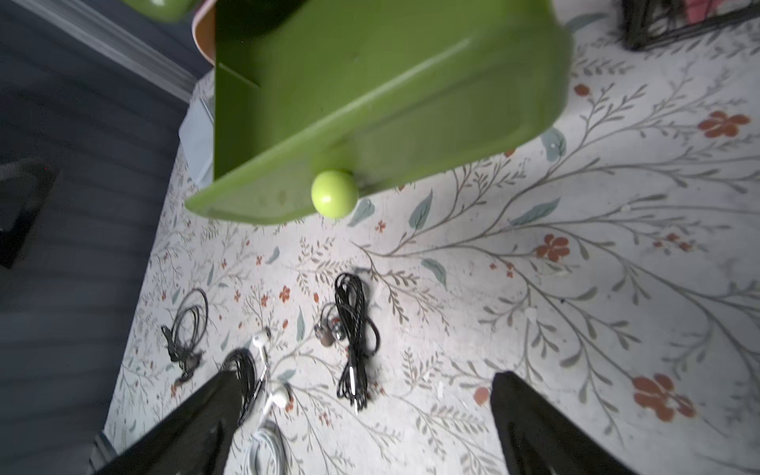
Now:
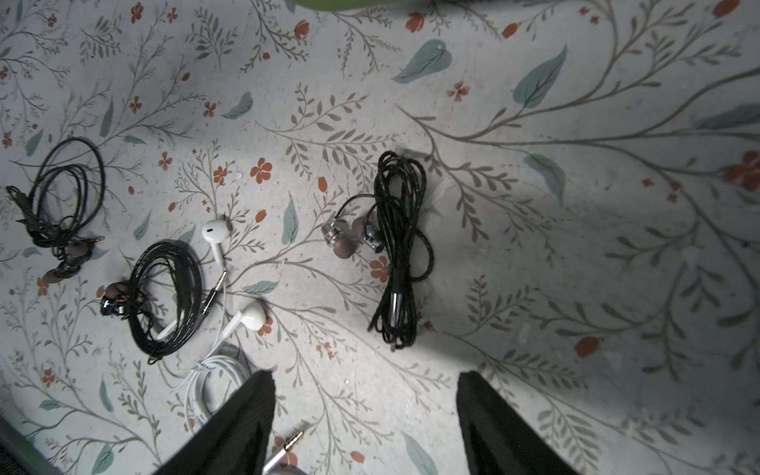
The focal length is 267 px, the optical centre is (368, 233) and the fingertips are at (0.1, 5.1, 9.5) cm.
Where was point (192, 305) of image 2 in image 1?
[248, 392]
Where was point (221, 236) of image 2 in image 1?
[264, 342]
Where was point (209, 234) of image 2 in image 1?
[256, 341]
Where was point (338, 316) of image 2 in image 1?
[330, 391]
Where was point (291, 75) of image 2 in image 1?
[297, 232]
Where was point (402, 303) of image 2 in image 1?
[357, 374]
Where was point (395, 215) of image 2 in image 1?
[349, 313]
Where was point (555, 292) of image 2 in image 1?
[453, 354]
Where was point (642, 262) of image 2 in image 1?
[502, 324]
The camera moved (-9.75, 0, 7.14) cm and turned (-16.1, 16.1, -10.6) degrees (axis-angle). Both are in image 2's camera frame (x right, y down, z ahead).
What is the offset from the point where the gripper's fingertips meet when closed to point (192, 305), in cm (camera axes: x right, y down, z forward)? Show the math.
In image 1: (248, 392)
Lens distortion: small
With the camera's turn undone = (248, 392) rotated by (16.1, -16.1, 10.6) degrees = (139, 291)
Parallax in x = 139 - 192 = -53 px
Pixels from centre = 139 - 368 = -229 px
Depth = (focal length * move right - pixels from centre * move ahead) / parallax = (267 * (-9.75) - (-229) * 7.14) / (-53) = (-2603.25 - (-1635.06)) / (-53) = -968.19 / (-53) = 18.3 cm
Right of the camera ~ -12.0 cm
Down from the camera ~ 4.7 cm
From the fingertips = (right, down, depth) - fingertips = (-12.0, 4.7, 18.3) - (0.1, 5.1, 9.5) = (-12.1, -0.4, 8.8) cm
Would the fingertips close on that exact spot? no
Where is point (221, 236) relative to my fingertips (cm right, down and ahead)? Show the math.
In image 1: (264, 342)
Lens distortion: small
With the camera's turn undone = (264, 342) rotated by (16.1, -16.1, 10.6) degrees = (161, 243)
Parallax in x = 161 - 221 = -60 px
Pixels from centre = 161 - 368 = -207 px
Depth = (focal length * move right - pixels from centre * move ahead) / parallax = (267 * (-9.75) - (-207) * 7.14) / (-60) = (-2603.25 - (-1477.98)) / (-60) = -1125.27 / (-60) = 18.8 cm
Right of the camera = (x - centre x) * depth / focal length = (221 - 368) * 18.8 / 267 = -10.4 cm
Down from the camera = (y - centre y) * depth / focal length = (236 - 233) * 18.8 / 267 = 0.2 cm
From the fingertips = (right, down, depth) - fingertips = (-10.4, 0.2, 18.8) - (0.1, 5.1, 9.5) = (-10.5, -4.9, 9.3) cm
Would the fingertips close on that exact spot? no
